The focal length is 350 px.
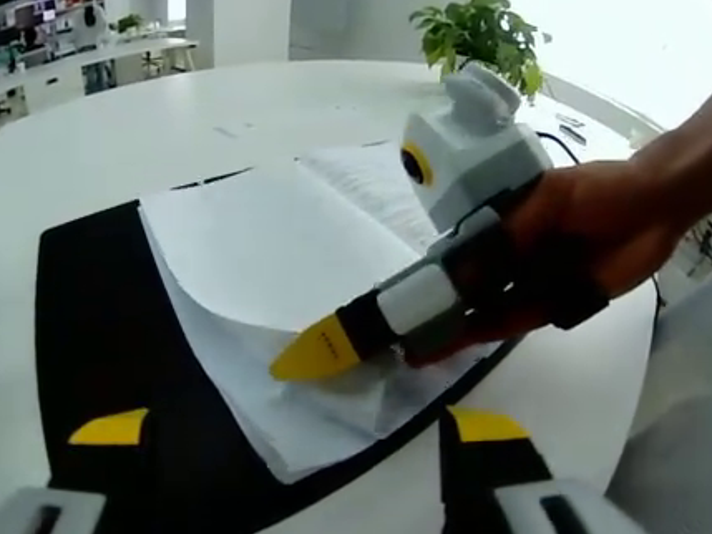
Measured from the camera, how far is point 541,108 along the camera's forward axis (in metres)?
1.157

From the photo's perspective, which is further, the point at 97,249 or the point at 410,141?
the point at 97,249

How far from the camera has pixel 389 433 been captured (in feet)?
0.578

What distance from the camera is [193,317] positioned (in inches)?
8.35

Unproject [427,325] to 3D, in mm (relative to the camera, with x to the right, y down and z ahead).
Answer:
(32, 26, 153)

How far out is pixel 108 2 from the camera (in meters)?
3.798

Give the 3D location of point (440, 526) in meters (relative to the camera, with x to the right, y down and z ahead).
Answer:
(0.050, 0.132, 0.140)

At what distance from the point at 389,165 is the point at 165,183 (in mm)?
267

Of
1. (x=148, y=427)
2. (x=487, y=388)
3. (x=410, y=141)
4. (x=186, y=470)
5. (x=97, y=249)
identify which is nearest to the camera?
(x=148, y=427)

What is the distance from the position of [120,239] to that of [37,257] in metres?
0.090

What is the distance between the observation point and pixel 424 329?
0.155m

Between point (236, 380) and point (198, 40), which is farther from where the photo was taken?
point (198, 40)

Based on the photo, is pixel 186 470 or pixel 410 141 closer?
pixel 186 470

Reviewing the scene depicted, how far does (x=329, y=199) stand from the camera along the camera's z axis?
1.102 feet

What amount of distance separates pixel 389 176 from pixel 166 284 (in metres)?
0.267

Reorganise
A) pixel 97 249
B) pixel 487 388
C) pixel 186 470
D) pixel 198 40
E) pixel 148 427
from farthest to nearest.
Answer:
pixel 198 40 > pixel 97 249 > pixel 487 388 > pixel 186 470 > pixel 148 427

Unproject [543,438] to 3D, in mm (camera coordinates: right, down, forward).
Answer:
(126, 109, 183)

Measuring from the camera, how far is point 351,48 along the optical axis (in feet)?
9.220

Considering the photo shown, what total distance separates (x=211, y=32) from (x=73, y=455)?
2958mm

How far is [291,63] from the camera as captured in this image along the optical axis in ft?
3.327

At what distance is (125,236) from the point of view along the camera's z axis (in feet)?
0.860

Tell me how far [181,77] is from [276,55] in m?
2.270

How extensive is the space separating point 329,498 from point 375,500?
0.93 inches
